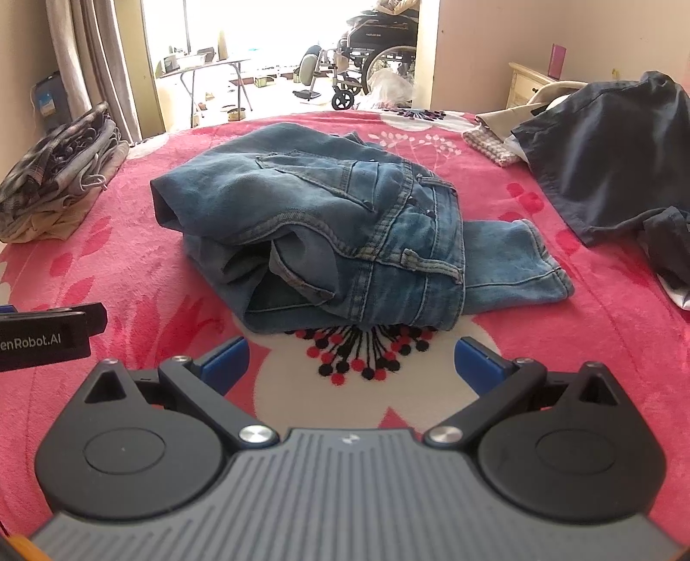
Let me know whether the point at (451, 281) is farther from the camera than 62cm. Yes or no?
No
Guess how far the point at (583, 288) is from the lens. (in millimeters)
Estimated at 299mm.
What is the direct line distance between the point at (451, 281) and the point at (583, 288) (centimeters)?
Estimated: 18.8cm.
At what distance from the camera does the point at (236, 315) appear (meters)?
It's roughly 0.268m from the lens.
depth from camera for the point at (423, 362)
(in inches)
Looks like 9.3in.
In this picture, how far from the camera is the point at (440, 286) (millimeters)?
252mm from the camera.
